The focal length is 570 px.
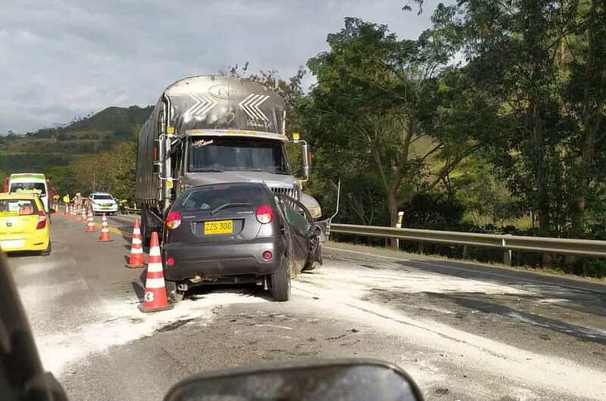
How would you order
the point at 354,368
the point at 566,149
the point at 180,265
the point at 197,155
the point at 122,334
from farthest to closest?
the point at 566,149 > the point at 197,155 > the point at 180,265 > the point at 122,334 > the point at 354,368

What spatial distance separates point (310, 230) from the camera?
32.1 feet

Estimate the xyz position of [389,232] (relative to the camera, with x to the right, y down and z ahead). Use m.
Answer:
(2.73, 1.01, 17.80)

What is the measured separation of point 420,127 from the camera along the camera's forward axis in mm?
22469

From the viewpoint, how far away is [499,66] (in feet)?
53.1

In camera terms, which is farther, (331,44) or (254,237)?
(331,44)

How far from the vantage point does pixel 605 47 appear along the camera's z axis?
15.2m

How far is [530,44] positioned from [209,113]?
965 cm

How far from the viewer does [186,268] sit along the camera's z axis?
716 cm

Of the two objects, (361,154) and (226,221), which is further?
(361,154)

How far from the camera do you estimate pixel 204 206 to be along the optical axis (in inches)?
298

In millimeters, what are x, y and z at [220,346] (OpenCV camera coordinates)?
(-788, 1385, 5379)

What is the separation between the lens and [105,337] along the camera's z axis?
5.87 m

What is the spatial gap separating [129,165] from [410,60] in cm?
5937

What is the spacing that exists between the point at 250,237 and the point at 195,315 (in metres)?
1.19

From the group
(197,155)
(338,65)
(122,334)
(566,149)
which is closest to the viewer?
(122,334)

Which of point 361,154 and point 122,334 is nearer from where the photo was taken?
point 122,334

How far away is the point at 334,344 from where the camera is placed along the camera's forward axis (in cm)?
534

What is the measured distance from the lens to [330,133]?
2438cm

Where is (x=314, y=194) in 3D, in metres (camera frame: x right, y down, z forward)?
(0.66, -0.32, 31.64)

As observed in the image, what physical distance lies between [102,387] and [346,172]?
74.1 feet

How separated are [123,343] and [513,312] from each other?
15.1 feet

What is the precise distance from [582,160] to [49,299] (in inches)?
562
